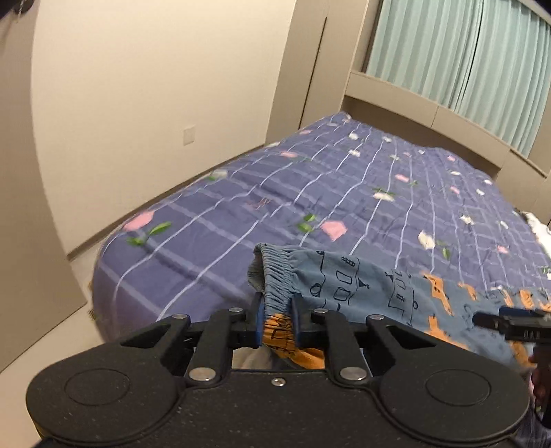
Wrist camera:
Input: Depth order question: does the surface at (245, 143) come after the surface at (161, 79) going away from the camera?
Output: yes
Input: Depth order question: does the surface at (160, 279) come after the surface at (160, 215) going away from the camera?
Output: no
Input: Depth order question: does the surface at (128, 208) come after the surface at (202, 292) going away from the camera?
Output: yes
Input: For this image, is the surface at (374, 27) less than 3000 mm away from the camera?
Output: yes
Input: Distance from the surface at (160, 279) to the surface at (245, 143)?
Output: approximately 1773 mm
